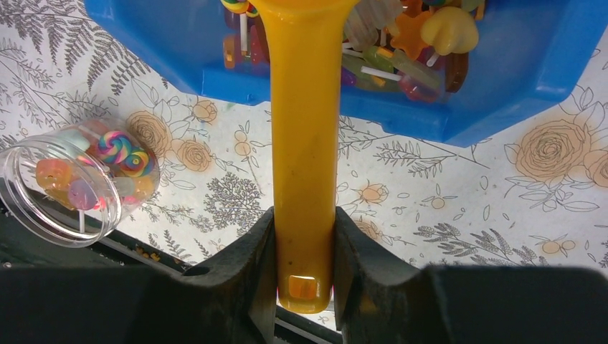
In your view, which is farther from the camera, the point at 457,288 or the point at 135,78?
the point at 135,78

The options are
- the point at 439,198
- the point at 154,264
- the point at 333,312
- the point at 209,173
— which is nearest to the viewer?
the point at 439,198

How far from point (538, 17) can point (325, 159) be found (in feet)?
0.250

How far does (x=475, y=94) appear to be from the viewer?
12.6cm

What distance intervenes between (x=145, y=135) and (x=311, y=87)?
0.203 metres

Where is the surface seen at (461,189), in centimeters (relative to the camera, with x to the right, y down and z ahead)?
(11.0, 1.0, 22.0)

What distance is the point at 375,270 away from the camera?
2.93 inches

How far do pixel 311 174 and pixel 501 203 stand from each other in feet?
0.594

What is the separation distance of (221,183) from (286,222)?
15.9cm

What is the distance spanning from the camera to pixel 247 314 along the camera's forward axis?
63mm

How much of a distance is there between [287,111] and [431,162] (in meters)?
0.152

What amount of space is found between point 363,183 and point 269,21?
160mm

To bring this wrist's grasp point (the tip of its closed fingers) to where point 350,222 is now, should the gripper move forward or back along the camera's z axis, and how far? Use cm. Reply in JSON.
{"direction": "back", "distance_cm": 3.1}

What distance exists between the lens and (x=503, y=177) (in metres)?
0.211

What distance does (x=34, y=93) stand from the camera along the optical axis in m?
0.251

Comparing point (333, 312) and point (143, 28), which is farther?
point (333, 312)

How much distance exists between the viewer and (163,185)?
0.266 meters

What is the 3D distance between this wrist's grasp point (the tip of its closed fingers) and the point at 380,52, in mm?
86

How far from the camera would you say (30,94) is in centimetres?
25.2

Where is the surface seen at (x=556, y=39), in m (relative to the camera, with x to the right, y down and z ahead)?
(0.066, -0.036, 0.082)

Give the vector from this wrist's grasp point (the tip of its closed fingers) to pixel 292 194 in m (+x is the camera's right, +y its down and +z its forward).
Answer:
(-0.004, -0.012, -0.044)

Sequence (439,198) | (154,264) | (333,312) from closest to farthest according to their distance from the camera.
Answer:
(439,198) < (333,312) < (154,264)

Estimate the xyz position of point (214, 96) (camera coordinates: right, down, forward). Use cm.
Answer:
(-4.9, -4.2, 16.5)

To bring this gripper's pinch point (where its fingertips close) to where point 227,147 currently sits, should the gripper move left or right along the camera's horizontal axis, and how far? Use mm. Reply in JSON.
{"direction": "left", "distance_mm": 60}

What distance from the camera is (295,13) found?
0.086 meters

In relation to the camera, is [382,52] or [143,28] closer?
[143,28]

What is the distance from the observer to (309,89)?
0.308 ft
